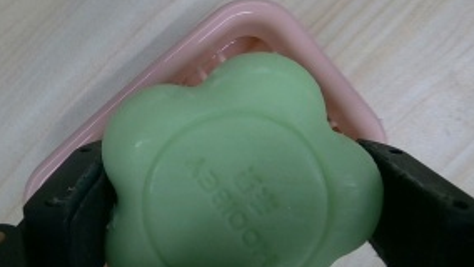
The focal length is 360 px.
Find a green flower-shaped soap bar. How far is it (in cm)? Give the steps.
Location: (249, 187)
Endpoints: (118, 199), (380, 191)
Apparent span = √((380 - 118)² + (199 - 191)²) = 262 px
Physical span ≈ 5.7 cm
Distance = focal length × physical span / apparent span = 360 × 5.7 / 262 = 7.8 cm
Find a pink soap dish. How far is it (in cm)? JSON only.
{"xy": [251, 27], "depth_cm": 13.1}
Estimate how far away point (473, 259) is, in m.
0.068
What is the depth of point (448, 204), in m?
0.068
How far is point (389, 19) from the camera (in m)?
0.157
